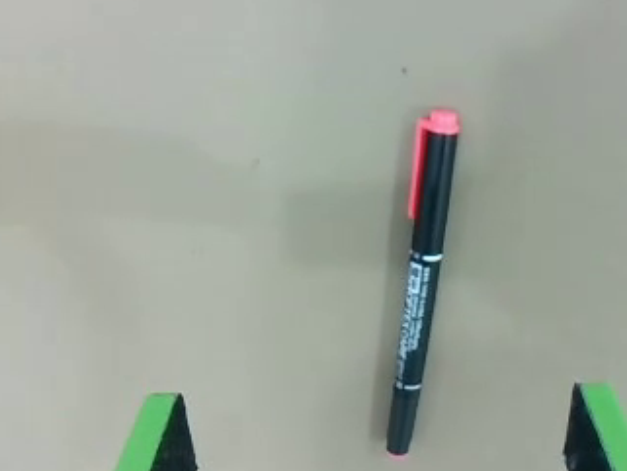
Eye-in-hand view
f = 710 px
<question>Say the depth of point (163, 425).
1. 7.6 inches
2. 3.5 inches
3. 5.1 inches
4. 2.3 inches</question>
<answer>3.</answer>
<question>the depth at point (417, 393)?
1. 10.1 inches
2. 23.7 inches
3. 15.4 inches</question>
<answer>1.</answer>
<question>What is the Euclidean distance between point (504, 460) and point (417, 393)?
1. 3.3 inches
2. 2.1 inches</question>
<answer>2.</answer>
